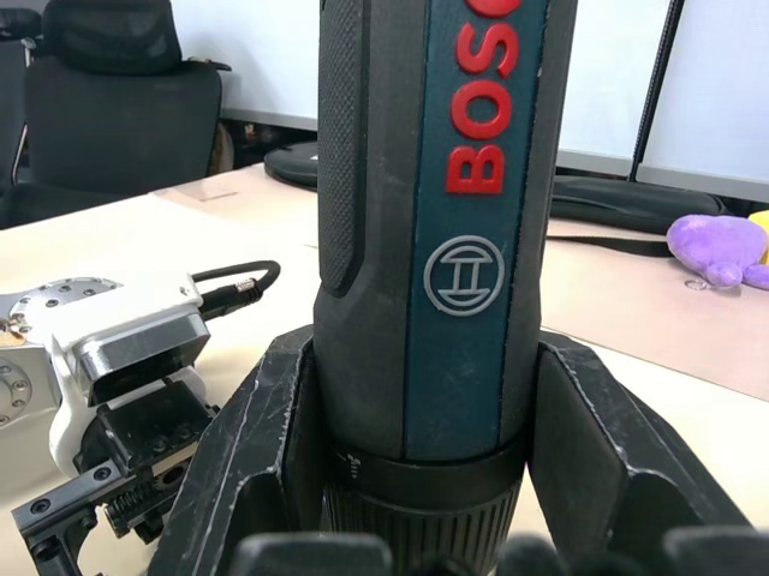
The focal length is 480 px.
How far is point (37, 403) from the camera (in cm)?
19.1
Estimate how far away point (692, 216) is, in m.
0.453
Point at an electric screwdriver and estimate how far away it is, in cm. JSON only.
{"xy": [441, 99], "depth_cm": 5.9}
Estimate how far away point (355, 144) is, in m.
0.063
